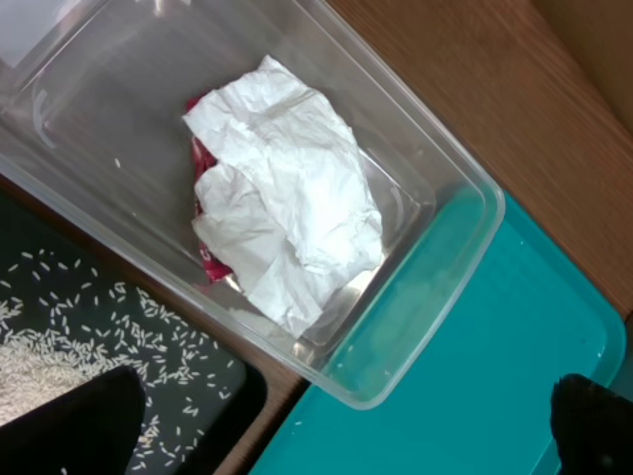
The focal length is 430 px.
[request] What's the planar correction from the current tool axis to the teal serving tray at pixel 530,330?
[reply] 7.6 inches right and 8.5 inches down
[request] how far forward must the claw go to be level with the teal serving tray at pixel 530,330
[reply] Approximately 11.7 inches
